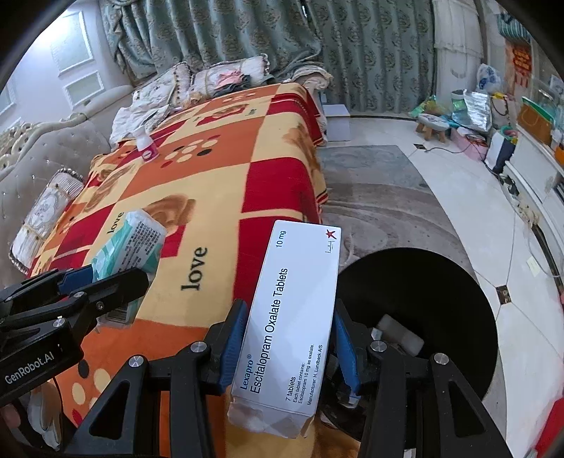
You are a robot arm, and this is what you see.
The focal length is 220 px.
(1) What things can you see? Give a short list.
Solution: Bed, pillows, curtains, medicine box, teal-and-white carton, round black container, plastic bags
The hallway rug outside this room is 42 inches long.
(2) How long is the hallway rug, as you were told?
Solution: The hallway rug is 42 inches long.
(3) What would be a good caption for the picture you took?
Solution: A robot gripper holds a white medicine box beside a colourful bed.
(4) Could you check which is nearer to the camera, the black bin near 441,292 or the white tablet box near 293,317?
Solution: The white tablet box
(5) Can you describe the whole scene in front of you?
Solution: You are in a bedroom beside a bed with a patterned orange, red and cream cover, and patterned curtains hang at the far end. Black gripper parts with blue tips are in the foreground, near a white medicine box and a teal-and-white carton. A round black container sits on the tiled floor, and bags and other items are gathered along the right side of the room.
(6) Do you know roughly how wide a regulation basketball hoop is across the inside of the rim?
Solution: A regulation basketball hoop is 18 inches, or about 46 centimetres, across the inside of the rim.
